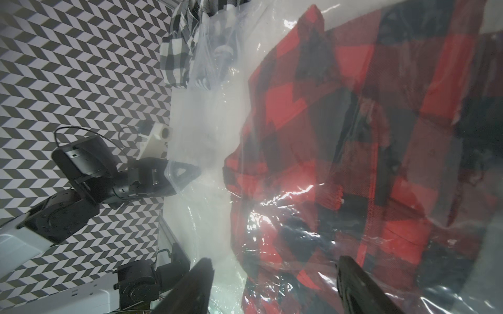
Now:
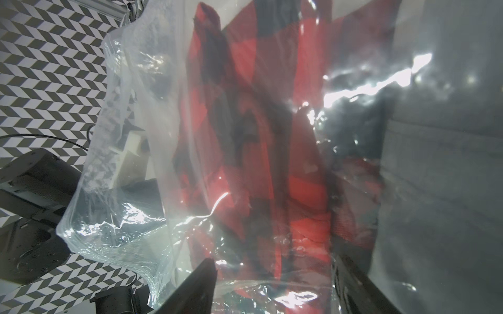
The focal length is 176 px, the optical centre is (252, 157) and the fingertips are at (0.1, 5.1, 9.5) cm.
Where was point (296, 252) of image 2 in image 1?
[384, 251]
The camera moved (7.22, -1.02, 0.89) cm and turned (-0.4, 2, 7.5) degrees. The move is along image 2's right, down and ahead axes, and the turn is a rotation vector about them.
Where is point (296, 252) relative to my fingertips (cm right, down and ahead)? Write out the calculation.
Match in image 1: (384, 251)
Lens distortion: small
With the camera's turn undone = (384, 251) rotated by (0.4, -2, -7.5) degrees = (385, 230)
Parallax in x = 385 - 296 = 89 px
Pixels from centre = 385 - 252 = 133 px
Depth = (focal length * move right - pixels from centre * move ahead) / parallax = (176 * 7.22 - 133 * 0.89) / 89 = (1270.72 - 118.37) / 89 = 1152.35 / 89 = 12.9 cm
Right of the camera ≈ 3.2 cm
Down from the camera ≈ 6.5 cm
Offset = (right, down, depth) - fingertips = (3.2, 6.5, 12.9) - (0.1, 5.1, 9.5) = (3.1, 1.4, 3.4) cm
Between the fingers? no
